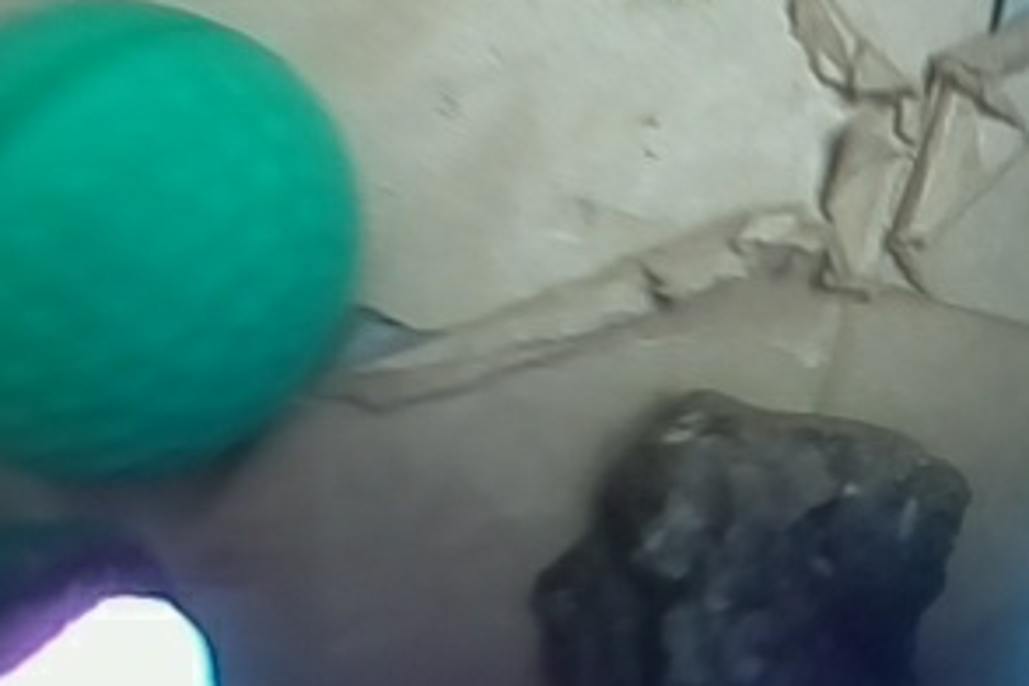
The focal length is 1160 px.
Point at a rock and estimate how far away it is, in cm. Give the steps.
Location: (754, 575)
Edge pixels: (582, 542), (923, 608)
Size in pixels = sqrt((923 - 582)^2 + (608 - 542)^2) = 347 px
Real size ≈ 3.6 cm
Distance = focal length * real size / size in pixels = 1160 * 3.6 / 347 = 12.0 cm
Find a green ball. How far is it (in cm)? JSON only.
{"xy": [106, 232], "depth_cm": 9.2}
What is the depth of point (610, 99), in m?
0.125
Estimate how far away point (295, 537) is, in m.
0.118
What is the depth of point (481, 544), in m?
0.120
